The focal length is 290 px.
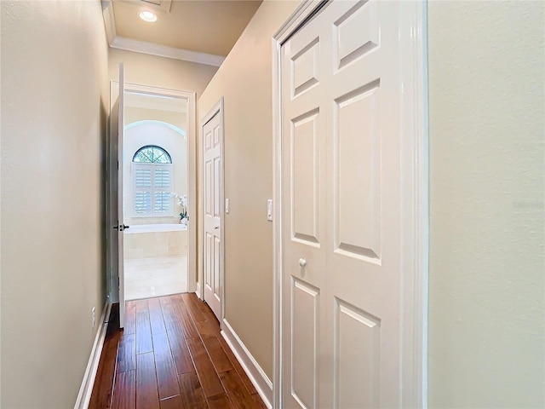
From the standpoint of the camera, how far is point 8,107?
75cm

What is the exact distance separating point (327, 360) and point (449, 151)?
93 centimetres

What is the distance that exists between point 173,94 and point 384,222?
328cm

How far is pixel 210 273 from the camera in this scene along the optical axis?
2990mm

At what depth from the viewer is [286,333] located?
1.49 m

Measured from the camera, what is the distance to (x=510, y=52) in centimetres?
60

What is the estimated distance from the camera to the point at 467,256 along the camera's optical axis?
678 millimetres

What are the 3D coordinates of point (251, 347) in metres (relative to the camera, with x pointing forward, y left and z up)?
(1.93, 0.14, -0.97)

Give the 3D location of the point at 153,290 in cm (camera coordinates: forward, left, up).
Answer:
(363, 151, -110)

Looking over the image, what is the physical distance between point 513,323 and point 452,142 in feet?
1.38

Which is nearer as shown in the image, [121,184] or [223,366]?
[223,366]

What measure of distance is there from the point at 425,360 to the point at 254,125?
1.53m

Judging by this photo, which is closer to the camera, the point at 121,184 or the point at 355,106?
the point at 355,106

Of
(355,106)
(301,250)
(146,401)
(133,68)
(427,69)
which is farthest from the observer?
(133,68)

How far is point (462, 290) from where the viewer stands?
0.69 metres

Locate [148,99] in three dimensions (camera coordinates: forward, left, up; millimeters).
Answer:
(5781, 2512, 2133)

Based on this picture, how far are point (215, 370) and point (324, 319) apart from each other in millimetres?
1228

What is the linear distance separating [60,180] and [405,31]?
1.44 meters

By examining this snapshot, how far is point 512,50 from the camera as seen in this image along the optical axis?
594 millimetres

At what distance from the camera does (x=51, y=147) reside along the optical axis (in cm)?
113

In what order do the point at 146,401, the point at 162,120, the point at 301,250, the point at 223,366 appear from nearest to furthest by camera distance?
the point at 301,250
the point at 146,401
the point at 223,366
the point at 162,120

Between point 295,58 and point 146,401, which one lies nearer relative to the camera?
point 295,58

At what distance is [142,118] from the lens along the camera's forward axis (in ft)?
20.3
